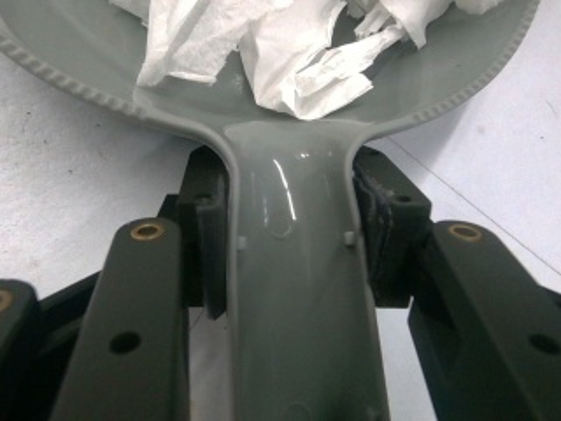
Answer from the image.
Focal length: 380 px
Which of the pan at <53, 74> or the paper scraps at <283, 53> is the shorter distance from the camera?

pan

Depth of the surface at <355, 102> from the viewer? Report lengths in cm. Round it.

12

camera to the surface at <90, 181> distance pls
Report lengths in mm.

100

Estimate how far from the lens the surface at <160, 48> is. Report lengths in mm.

99

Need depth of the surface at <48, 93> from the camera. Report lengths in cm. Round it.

10

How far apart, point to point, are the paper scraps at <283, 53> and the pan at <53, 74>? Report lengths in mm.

59

